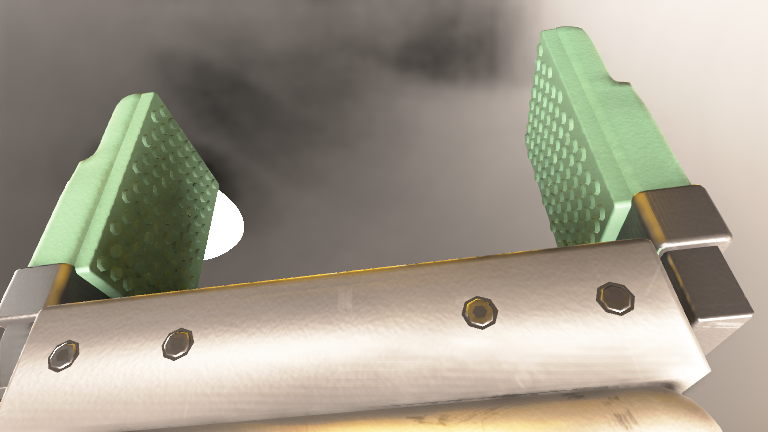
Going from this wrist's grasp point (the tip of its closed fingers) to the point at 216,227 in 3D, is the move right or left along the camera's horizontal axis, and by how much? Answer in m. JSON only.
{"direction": "left", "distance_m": 0.055}

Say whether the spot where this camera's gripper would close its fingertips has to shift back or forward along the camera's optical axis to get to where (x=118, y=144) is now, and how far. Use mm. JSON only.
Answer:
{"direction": "back", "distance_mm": 22}

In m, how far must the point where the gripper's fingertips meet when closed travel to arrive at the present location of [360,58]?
0.022

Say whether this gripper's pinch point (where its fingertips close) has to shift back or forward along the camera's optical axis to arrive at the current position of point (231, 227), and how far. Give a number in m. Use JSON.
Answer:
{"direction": "forward", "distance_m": 0.046}

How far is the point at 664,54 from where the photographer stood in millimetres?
141

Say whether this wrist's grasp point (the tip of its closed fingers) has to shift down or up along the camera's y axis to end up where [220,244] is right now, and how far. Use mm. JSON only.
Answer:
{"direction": "down", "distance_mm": 38}

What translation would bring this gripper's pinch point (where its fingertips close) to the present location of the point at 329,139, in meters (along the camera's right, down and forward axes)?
(-0.011, 0.000, 0.035)

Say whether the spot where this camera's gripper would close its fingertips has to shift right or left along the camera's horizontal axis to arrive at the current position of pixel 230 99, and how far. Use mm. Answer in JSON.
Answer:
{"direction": "left", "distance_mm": 41}

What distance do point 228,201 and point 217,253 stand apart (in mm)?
36

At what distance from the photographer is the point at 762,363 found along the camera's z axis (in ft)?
1.306

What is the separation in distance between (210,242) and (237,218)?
21 mm

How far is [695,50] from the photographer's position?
5.51 inches

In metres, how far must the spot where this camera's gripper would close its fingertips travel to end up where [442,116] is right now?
0.040

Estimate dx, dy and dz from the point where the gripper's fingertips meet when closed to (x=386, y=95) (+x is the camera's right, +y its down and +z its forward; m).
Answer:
(0.009, -0.012, 0.020)

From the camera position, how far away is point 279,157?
6.68 inches

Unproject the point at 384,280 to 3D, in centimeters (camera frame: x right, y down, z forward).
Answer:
(0.0, 0.9, 6.8)

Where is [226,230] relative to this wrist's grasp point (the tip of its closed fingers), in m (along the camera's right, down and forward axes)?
(-0.052, 0.032, 0.048)

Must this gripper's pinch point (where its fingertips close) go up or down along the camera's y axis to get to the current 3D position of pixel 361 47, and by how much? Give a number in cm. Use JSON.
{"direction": "up", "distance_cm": 2.2}

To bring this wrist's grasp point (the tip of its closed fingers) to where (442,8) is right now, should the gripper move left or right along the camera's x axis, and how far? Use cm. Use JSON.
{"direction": "right", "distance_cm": 2.4}
